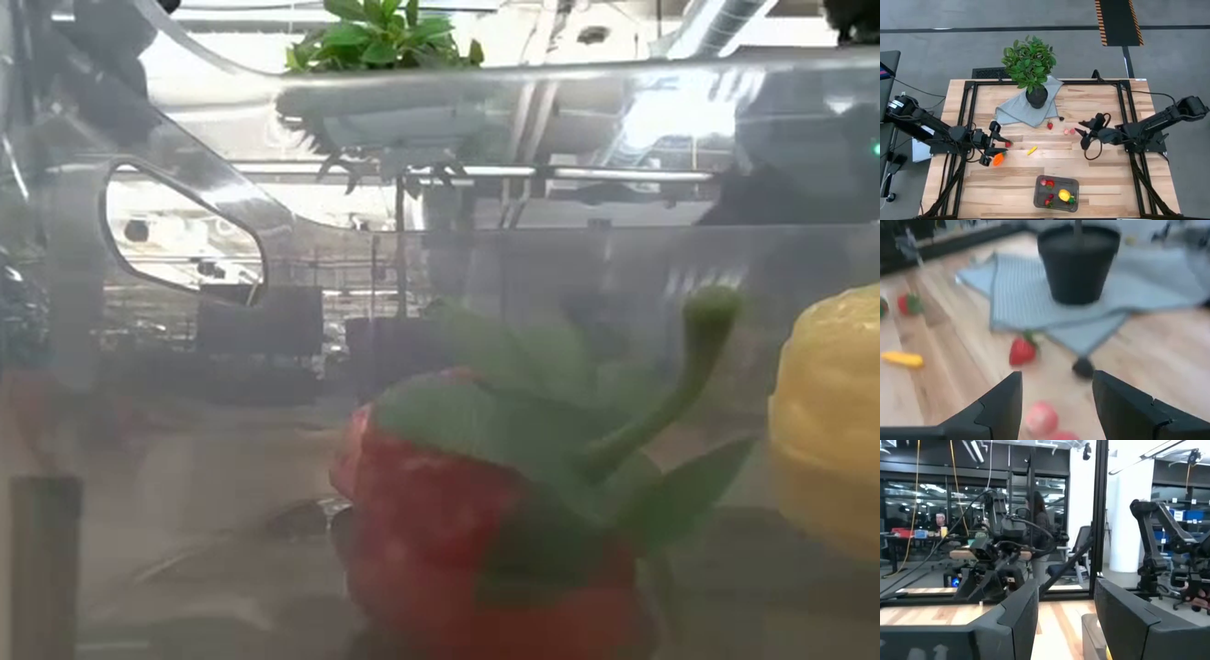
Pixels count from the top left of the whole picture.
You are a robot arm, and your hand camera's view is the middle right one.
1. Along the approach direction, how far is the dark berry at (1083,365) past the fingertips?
13 centimeters
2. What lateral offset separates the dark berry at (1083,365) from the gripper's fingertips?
right: 4 centimeters
